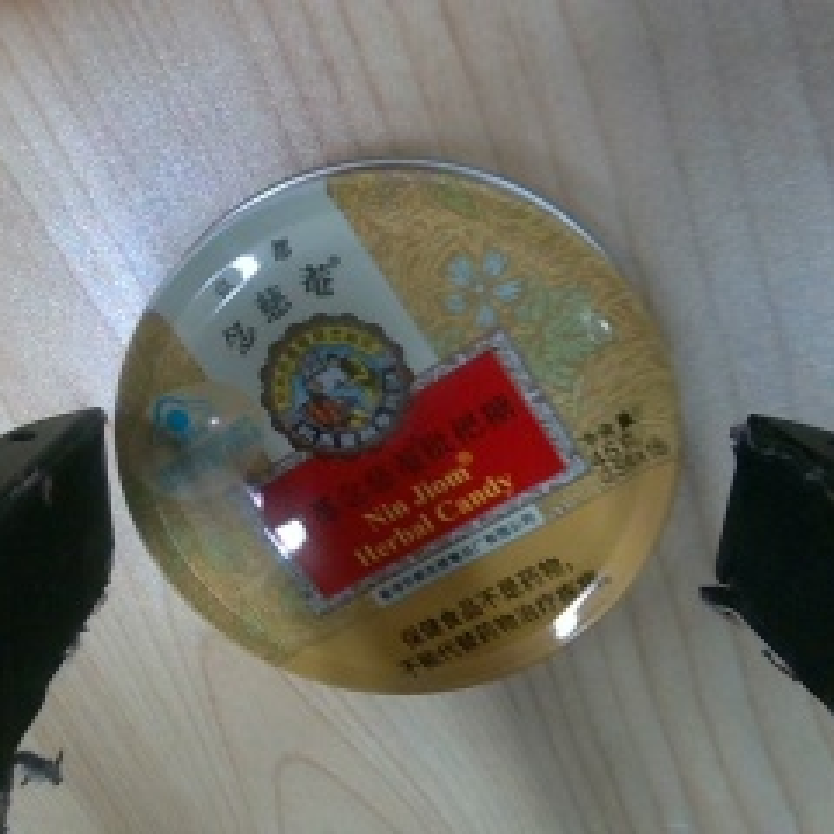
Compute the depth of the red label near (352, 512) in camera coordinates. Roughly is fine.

~10 centimeters

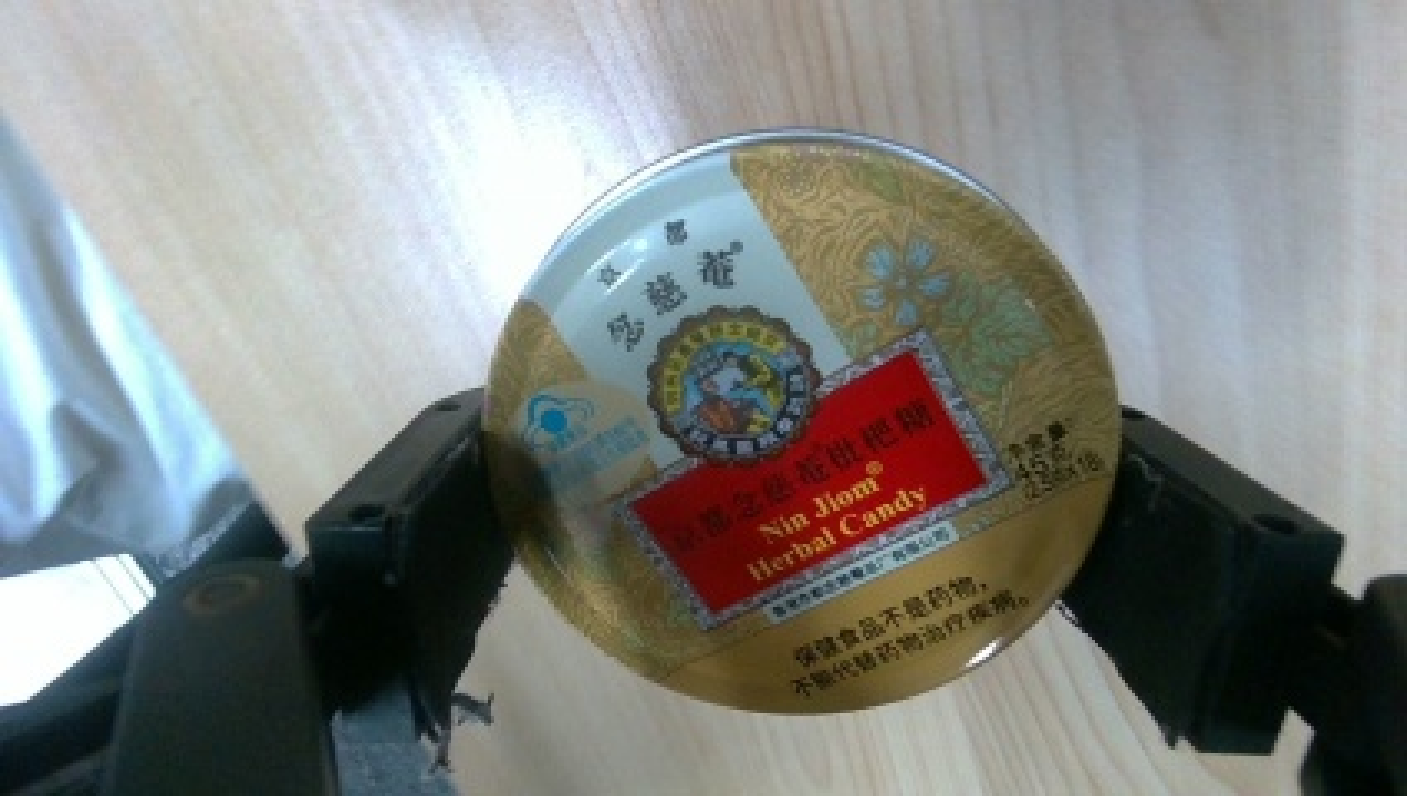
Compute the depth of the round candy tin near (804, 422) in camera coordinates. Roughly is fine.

~8 centimeters

